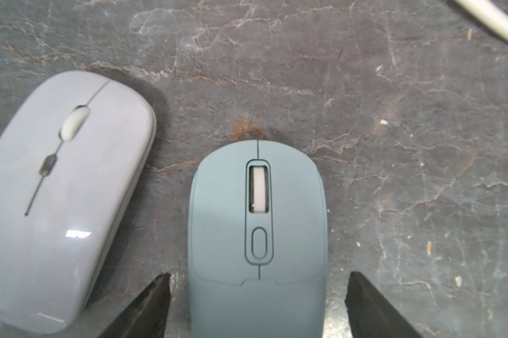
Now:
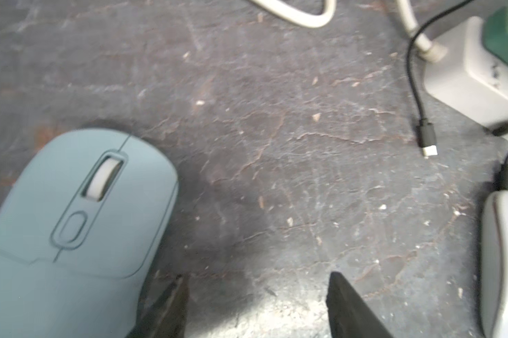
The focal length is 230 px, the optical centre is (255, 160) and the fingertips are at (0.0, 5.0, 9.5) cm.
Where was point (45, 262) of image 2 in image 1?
[252, 281]
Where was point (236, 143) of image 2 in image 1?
[414, 175]
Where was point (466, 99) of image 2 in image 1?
out of view
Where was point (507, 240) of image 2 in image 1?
out of view
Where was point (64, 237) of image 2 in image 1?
[257, 255]
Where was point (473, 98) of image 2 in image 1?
out of view
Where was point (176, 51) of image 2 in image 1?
[369, 62]
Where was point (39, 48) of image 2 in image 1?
[250, 45]
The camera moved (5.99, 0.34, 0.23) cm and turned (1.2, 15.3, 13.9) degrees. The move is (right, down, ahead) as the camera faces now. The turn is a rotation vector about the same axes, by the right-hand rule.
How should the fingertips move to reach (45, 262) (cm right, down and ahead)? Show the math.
Match in image 1: (252, 281)
Lens distortion: small
With the camera's turn undone = (252, 281) rotated by (-1.2, -15.3, -13.9) degrees = (221, 295)
Shift in x = 221 - 45 = 176 px
Pixels from centre = 221 - 255 = -34 px
Depth = (focal length · move right - pixels from centre · move ahead) / shift = (230 · 5.99 - (-34) · 0.23) / 176 = (1377.7 - (-7.82)) / 176 = 1385.52 / 176 = 7.9 cm
Right of the camera ≈ -7.3 cm
Down from the camera ≈ 3.3 cm
Offset = (right, down, depth) - fingertips = (-7.3, 3.3, 7.9) - (0.0, 5.0, 9.5) = (-7.3, -1.7, -1.6) cm
If I closed now, would that point be between the fingertips? no
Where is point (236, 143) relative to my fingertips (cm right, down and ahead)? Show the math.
Match in image 1: (414, 175)
Lens distortion: small
With the camera's turn undone = (414, 175) rotated by (-1.2, -15.3, -13.9) degrees = (336, 151)
Shift in x = 336 - 236 = 100 px
Pixels from centre = 336 - 255 = 81 px
Depth = (focal length · move right - pixels from centre · move ahead) / shift = (230 · 5.99 - 81 · 0.23) / 100 = (1377.7 - 18.63) / 100 = 1359.07 / 100 = 13.6 cm
Right of the camera = (x - centre x) · depth / focal length = (236 - 255) · 13.6 / 230 = -1.1 cm
Down from the camera = (y - centre y) · depth / focal length = (143 - 160) · 13.6 / 230 = -1.0 cm
Offset = (right, down, depth) - fingertips = (-1.1, -1.0, 13.6) - (0.0, 5.0, 9.5) = (-1.1, -6.0, 4.1) cm
If I closed now, would that point be between the fingertips? no
